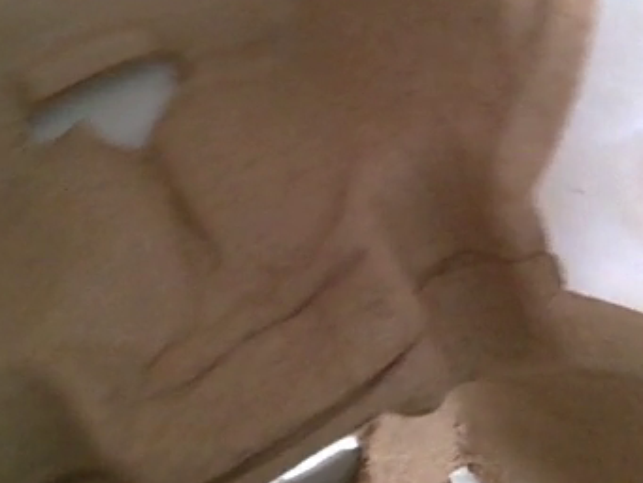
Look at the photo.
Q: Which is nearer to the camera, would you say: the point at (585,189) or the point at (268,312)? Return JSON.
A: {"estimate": "point at (268,312)"}
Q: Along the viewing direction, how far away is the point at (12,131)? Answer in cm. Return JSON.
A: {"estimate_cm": 10.2}
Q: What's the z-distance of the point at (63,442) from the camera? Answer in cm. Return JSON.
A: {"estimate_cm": 9.8}
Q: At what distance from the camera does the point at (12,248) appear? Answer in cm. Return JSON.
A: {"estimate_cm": 10.0}
